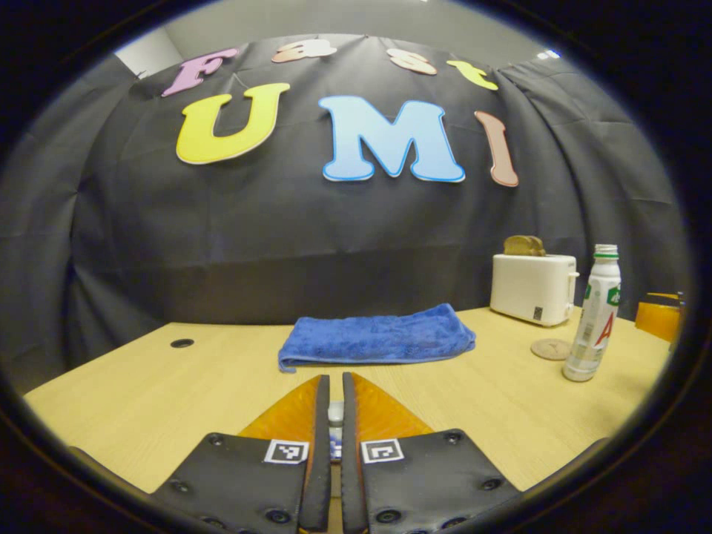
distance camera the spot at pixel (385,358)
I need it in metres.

0.362 m.

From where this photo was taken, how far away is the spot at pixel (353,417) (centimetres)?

8.3 cm.

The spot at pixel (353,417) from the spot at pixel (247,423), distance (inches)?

8.7 in.

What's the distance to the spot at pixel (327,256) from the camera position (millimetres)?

552 mm.

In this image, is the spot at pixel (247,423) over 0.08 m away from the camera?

Yes.

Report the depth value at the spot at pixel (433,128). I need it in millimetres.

543 mm.

